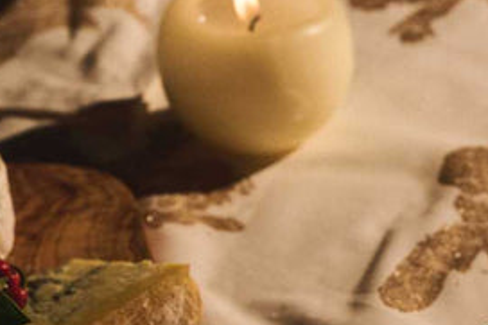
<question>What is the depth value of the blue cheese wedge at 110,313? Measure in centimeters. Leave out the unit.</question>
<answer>70.0</answer>
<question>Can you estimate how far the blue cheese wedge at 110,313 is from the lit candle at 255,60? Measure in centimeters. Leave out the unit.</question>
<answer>13.1</answer>
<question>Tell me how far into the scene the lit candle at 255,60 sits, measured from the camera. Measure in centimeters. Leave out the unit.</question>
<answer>78.9</answer>
